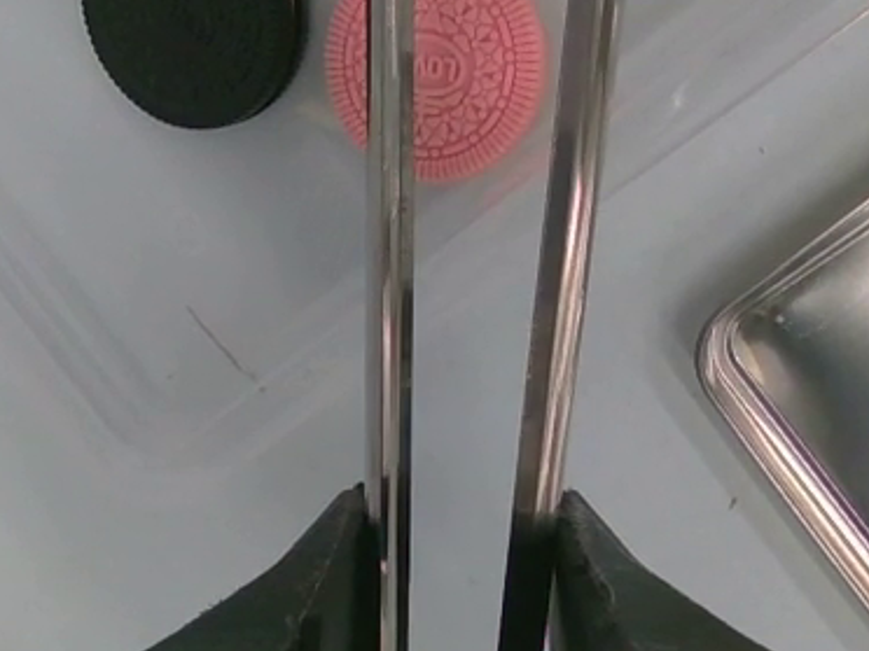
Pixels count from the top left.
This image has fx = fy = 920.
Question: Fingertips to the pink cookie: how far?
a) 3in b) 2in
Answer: a)

